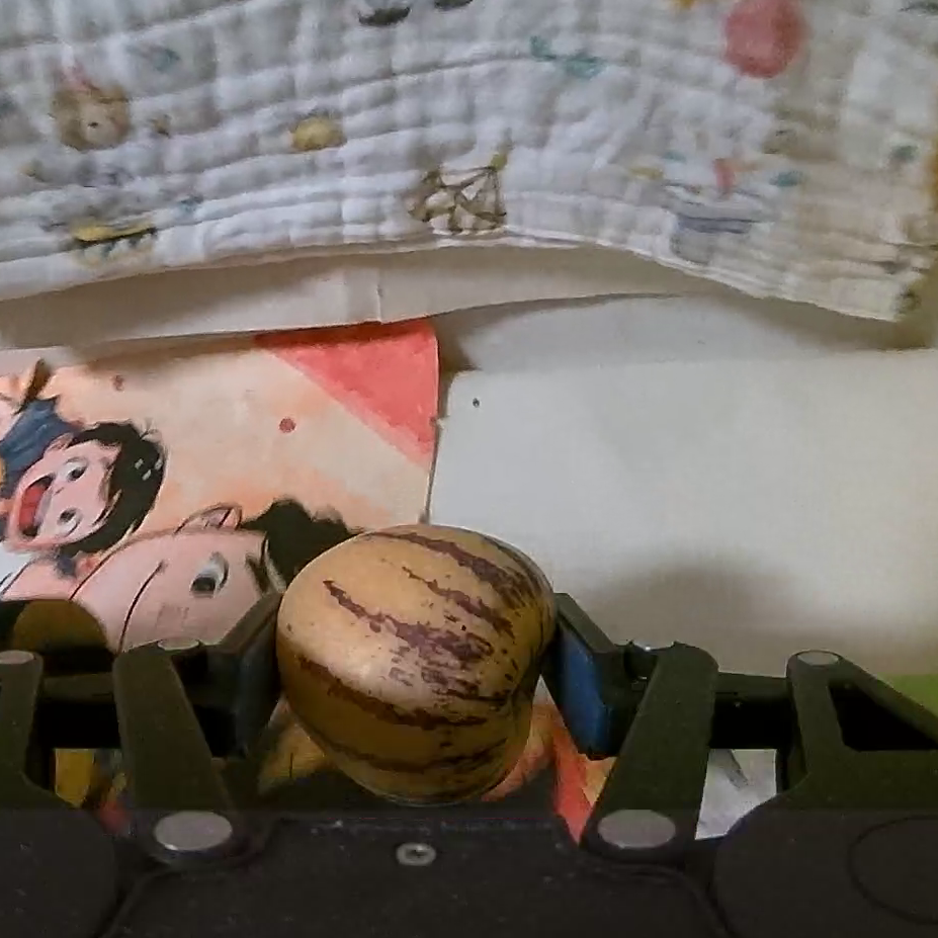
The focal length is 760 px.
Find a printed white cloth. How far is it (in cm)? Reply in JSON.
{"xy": [28, 13], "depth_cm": 19.8}
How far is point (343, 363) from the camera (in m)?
0.304
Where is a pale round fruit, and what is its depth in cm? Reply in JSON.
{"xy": [410, 634], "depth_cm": 11.0}
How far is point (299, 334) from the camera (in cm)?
31.2
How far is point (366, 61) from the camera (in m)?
0.207
